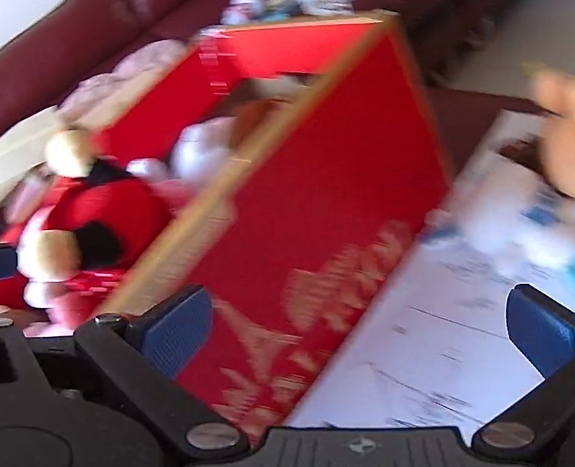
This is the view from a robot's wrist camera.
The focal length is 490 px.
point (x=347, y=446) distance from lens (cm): 6
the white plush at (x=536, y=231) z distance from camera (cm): 36
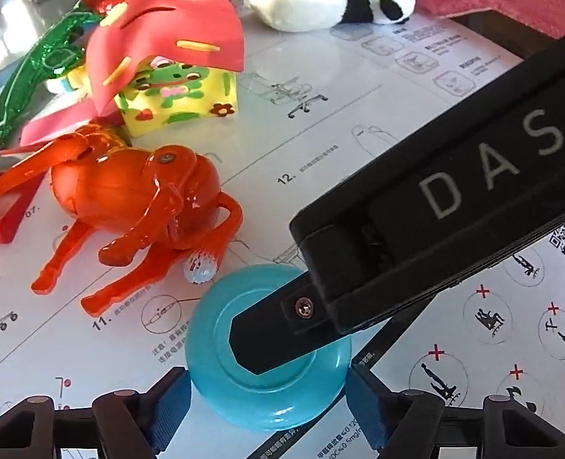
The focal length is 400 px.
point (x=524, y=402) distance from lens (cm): 16
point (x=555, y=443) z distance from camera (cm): 6
